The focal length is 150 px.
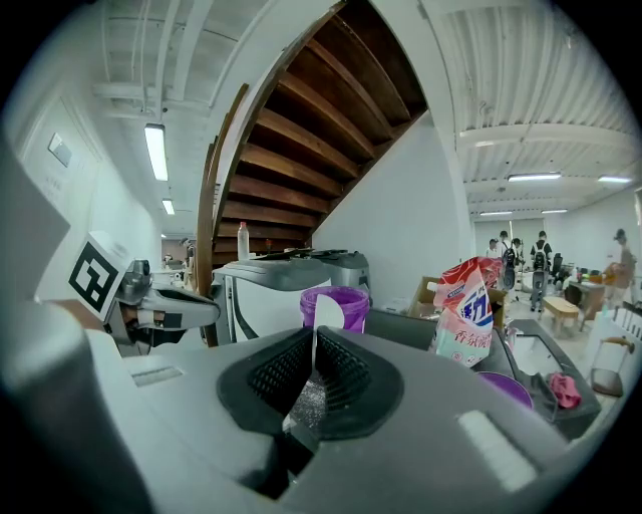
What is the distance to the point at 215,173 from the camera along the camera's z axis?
3.881ft

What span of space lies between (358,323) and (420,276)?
4.099 feet

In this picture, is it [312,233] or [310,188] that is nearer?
[310,188]

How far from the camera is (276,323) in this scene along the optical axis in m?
0.571

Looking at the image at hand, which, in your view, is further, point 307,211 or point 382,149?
point 307,211

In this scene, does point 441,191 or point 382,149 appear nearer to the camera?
point 441,191

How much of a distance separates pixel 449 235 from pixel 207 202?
226.8 cm

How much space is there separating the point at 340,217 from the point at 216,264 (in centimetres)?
156.7

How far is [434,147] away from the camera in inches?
40.71

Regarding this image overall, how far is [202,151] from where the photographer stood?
1.553m

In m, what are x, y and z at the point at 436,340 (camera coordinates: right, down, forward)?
(0.265, 0.198, 0.260)

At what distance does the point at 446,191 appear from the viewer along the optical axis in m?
1.039

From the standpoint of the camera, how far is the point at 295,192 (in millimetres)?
1464

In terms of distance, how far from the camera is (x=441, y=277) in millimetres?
306

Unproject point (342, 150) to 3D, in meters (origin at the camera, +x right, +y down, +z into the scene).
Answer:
(0.222, -0.964, 1.254)

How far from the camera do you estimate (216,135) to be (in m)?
1.176

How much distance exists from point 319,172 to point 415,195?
3.096 feet
